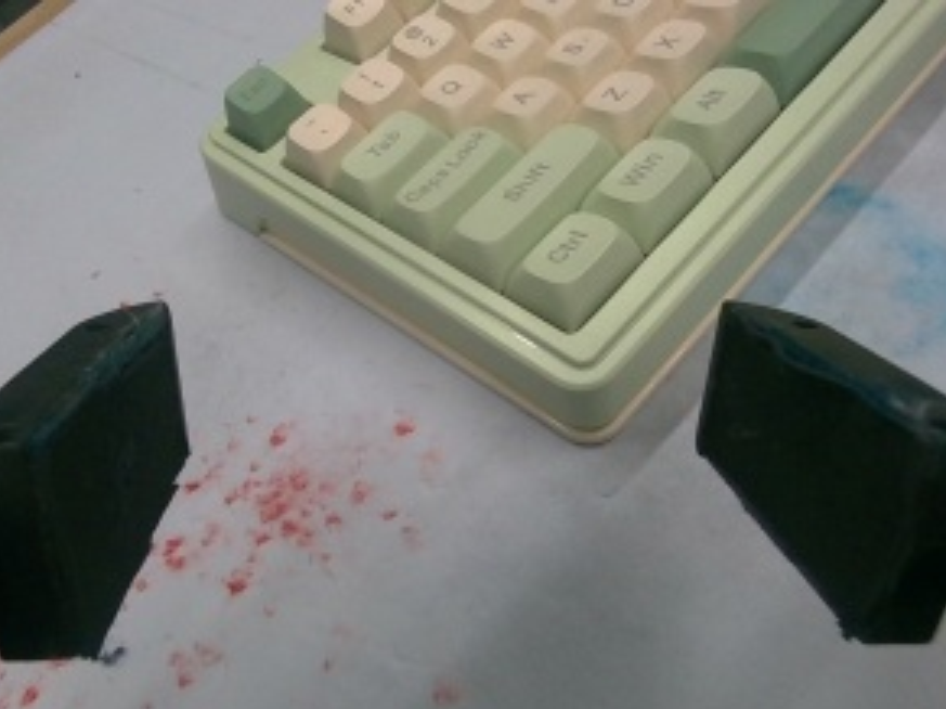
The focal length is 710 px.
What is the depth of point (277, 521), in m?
0.160
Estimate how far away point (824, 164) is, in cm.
14.9
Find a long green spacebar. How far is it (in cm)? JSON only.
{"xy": [772, 37], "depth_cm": 15.0}
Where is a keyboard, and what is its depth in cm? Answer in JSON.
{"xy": [538, 167], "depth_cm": 15.0}
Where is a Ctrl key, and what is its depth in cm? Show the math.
Pixel: (264, 105)
Endpoints: (233, 135), (286, 82)
Apparent size = √((286 − 233)² + (135 − 82)²) = 75 px
Real size ≈ 2.0 cm
Distance from the camera = focal length × real size / apparent size = 710 × 2.0 / 75 = 18.9 cm
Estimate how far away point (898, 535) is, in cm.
7.2
